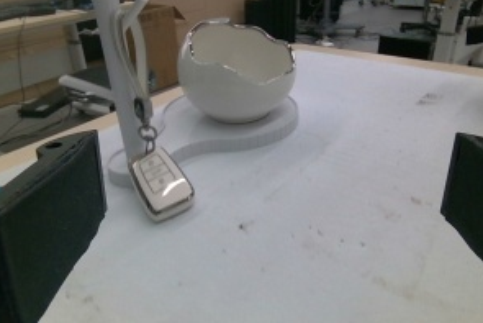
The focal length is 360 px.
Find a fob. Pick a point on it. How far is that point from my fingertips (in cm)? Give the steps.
Where the fingertips would meet: pixel (267, 149), depth ≈ 11.4 cm
Fob: pixel (161, 182), depth ≈ 30.0 cm
Forward = object depth - fingertip depth = 30.0 - 11.4 = 18.6 cm
Right of the fingertips ≈ -7.4 cm
Down from the fingertips ≈ 4.0 cm
Distance = √(forward² + right² + down²) = √(18.6² + (-7.4)² + 4.0²) = 20.4 cm
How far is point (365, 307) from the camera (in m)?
0.206
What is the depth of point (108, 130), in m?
0.431
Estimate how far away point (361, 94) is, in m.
0.506
